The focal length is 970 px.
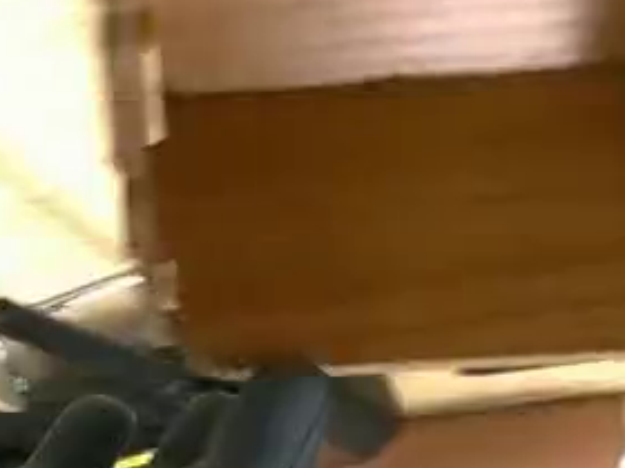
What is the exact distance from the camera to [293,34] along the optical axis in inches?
7.52

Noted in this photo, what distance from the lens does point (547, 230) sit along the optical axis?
193 millimetres

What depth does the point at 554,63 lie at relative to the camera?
0.21 metres

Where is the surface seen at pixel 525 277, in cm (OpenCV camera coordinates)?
(3.7, 0.8, 18.9)

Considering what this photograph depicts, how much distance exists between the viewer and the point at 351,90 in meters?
0.21

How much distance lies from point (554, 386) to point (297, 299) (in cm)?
37.4

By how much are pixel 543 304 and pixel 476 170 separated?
30 millimetres

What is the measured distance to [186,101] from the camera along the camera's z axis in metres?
0.20

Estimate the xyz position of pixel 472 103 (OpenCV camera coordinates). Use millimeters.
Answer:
(30, -26, 207)

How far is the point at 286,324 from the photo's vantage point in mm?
179

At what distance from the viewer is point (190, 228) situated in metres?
0.18

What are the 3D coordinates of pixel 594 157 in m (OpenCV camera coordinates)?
(0.052, -0.014, 0.201)

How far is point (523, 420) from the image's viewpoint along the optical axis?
1.722 ft

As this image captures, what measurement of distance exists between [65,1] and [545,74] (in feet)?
0.41

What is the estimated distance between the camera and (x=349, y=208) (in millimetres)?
193
